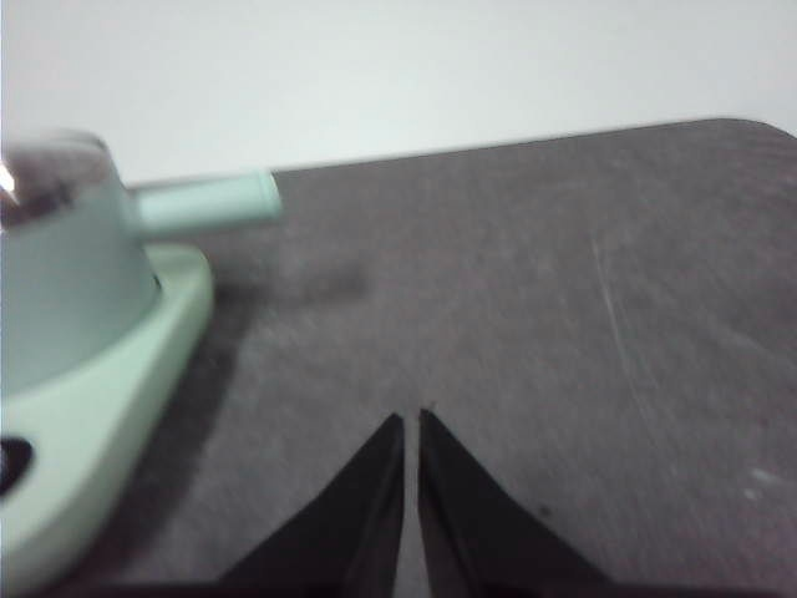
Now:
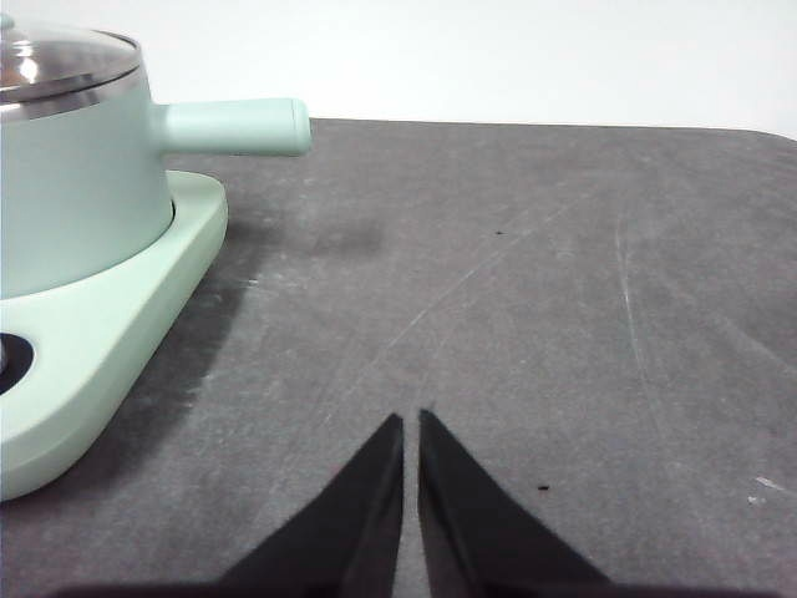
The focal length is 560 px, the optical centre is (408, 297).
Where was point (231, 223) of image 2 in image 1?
[219, 286]
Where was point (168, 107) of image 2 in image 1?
[141, 199]
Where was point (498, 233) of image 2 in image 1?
[479, 258]
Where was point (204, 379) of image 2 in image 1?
[206, 448]
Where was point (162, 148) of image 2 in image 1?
[139, 237]
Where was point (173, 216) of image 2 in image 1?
[158, 291]
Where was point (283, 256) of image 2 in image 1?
[272, 311]
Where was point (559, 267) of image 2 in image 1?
[541, 284]
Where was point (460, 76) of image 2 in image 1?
[425, 109]
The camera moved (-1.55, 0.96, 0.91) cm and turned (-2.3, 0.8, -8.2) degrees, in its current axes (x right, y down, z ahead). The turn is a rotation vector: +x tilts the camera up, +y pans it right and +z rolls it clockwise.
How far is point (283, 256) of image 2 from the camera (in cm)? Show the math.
Same point in image 1: (272, 311)
Lens distortion: small
Corrected for the turn = (272, 311) rotated by (2.3, -0.8, 8.2) degrees = (265, 268)
Disparity in x = 265 - 283 = -18 px
Pixels from centre = 265 - 408 = -143 px
Depth = (focal length * move right - pixels from centre * move ahead) / disparity = (560 * (-1.55) - (-143) * 0.91) / (-18) = (-868 - (-130.13)) / (-18) = -737.87 / (-18) = 41.0 cm
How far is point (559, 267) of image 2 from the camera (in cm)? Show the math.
Same point in image 1: (541, 284)
Lens distortion: small
Corrected for the turn = (541, 284) rotated by (2.3, -0.8, 8.2) degrees = (535, 280)
Disparity in x = 535 - 559 = -24 px
Pixels from centre = 535 - 408 = 127 px
Depth = (focal length * move right - pixels from centre * move ahead) / disparity = (560 * (-1.55) - 127 * 0.91) / (-24) = (-868 - 115.57) / (-24) = -983.57 / (-24) = 41.0 cm
